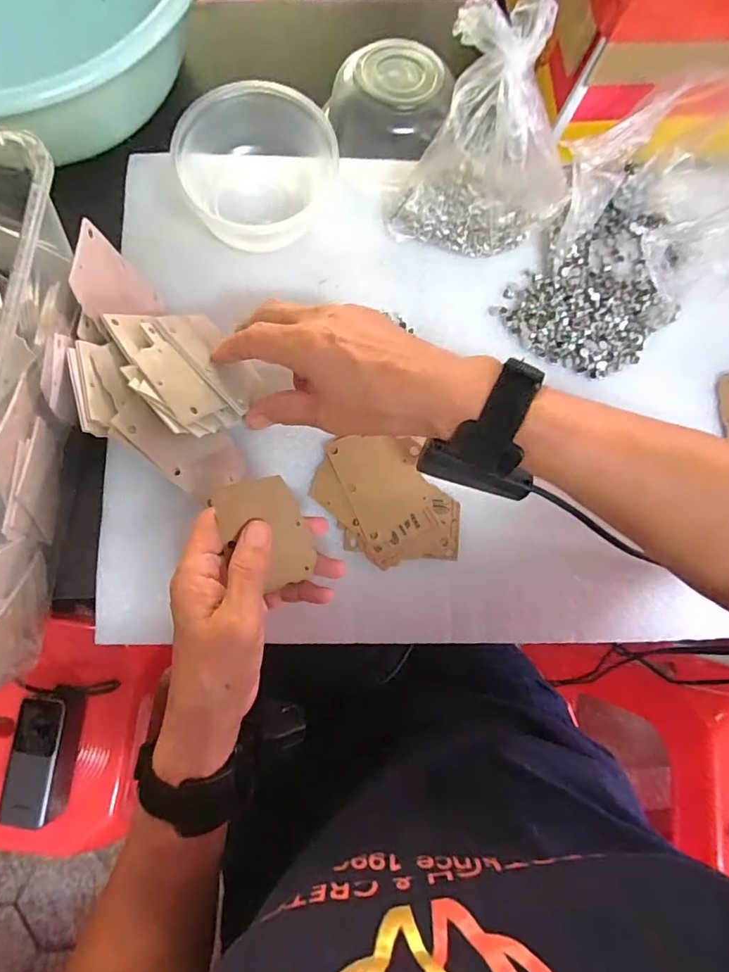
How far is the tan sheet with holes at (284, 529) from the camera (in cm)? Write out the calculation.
Opposite edges: (244, 480), (283, 588)
Actual size ≈ 7.1 cm
Size in the image = √((283 - 244)² + (588 - 480)²) = 115 px
Focal length ≈ 500 px
Distance from the camera = focal length · actual size / size in the image = 500 · 7.1 / 115 = 30.9 cm
